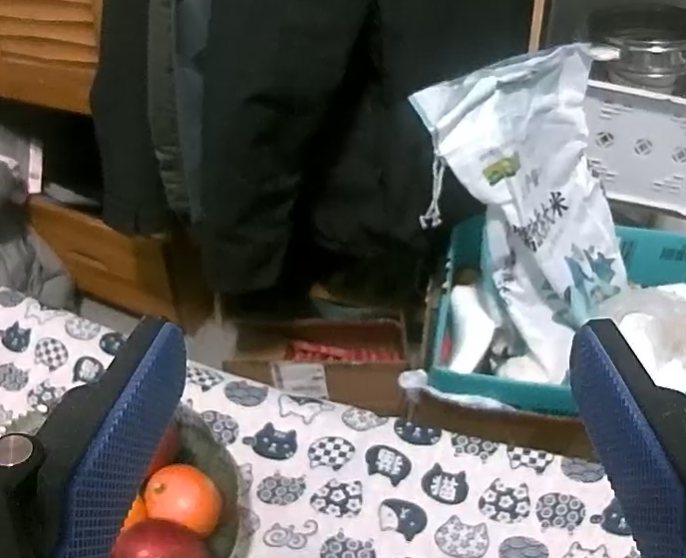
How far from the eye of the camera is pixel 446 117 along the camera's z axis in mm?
557

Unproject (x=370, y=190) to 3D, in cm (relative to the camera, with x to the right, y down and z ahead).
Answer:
(3.3, -10.6, 73.3)

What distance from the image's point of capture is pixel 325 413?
0.538 metres

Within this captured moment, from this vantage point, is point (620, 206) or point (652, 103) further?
point (620, 206)

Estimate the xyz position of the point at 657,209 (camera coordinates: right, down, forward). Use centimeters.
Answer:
(43.0, -8.3, 76.2)

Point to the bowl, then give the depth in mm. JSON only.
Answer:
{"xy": [229, 498], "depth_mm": 446}

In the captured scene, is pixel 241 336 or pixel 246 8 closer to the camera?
pixel 246 8

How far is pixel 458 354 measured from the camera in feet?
2.188

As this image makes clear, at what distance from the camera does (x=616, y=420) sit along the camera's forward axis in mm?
91

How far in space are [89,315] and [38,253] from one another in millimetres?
160

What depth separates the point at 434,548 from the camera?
0.447 meters

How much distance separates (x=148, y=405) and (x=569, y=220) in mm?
659

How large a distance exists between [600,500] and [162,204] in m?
0.617

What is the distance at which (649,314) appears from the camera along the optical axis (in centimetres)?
59.7

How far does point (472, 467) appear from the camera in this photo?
0.491 meters

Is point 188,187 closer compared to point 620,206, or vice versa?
point 188,187

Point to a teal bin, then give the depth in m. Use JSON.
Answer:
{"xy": [666, 264], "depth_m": 0.747}

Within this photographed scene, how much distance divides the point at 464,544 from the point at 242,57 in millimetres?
488

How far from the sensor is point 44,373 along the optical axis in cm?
57.2
